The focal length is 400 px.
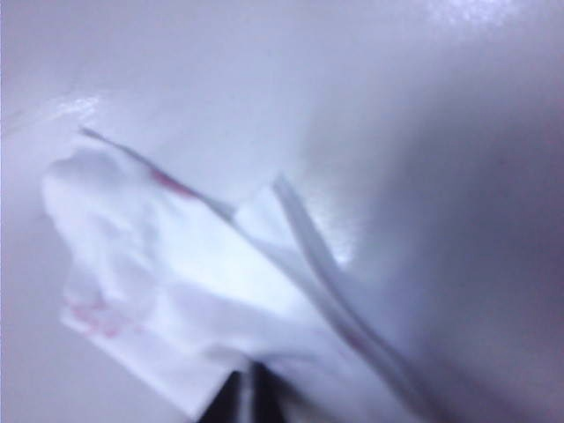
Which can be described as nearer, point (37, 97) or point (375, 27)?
point (375, 27)

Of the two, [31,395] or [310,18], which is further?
[31,395]

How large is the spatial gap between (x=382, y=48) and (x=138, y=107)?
0.06 m

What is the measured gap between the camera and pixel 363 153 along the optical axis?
7.5 cm

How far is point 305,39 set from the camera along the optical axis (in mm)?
73

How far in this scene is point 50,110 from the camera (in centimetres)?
11.9

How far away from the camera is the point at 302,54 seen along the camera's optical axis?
0.242 ft

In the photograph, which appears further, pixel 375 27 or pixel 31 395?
pixel 31 395

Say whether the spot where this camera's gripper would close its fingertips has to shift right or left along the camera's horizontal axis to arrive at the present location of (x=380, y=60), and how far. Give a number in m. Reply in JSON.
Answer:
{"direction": "right", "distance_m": 0.025}

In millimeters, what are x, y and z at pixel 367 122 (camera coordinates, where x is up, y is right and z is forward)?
(16, 14, 72)

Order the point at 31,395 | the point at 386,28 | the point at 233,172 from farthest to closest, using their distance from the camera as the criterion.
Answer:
the point at 31,395, the point at 233,172, the point at 386,28

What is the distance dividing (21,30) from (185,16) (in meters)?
0.06

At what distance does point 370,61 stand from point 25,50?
0.342 feet

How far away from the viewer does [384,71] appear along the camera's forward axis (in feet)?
0.22

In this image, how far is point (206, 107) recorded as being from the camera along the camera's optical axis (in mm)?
90

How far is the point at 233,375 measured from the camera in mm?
88

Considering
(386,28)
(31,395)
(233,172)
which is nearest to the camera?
(386,28)

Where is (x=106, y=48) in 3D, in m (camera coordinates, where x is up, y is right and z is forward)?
(0.040, -0.044, 0.099)

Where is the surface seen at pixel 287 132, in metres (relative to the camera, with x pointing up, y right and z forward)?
(0.016, 0.000, 0.081)

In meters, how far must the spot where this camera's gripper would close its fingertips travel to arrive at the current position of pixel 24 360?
0.14

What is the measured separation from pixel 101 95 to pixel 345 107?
0.07m

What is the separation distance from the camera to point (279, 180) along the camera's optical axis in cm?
8.7

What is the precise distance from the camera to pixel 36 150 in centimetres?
13.0

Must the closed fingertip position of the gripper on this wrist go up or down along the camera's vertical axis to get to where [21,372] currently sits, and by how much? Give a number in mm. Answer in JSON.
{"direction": "down", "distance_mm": 38}

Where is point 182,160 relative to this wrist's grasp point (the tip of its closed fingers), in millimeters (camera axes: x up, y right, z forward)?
(49, -17, 3)

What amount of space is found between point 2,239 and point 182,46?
12.8 cm

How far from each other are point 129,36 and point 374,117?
0.06 metres
